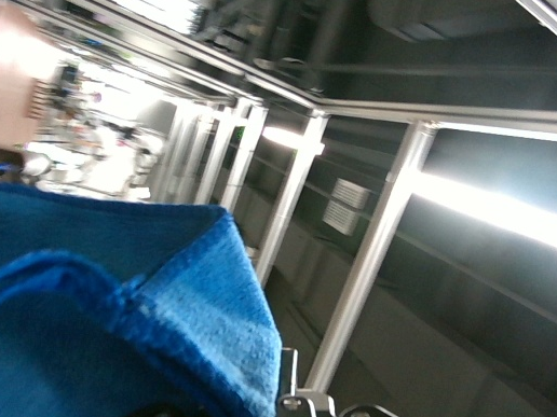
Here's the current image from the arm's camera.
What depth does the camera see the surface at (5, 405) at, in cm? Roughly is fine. It's about 13 cm away.
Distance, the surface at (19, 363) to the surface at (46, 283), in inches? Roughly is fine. Estimated: 2 in.
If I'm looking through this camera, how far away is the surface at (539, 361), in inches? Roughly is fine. I'd estimate 83 in.
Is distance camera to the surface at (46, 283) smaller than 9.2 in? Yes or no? Yes.
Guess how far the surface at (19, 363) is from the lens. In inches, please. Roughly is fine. Estimated at 5 in.
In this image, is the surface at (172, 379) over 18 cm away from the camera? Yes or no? No.
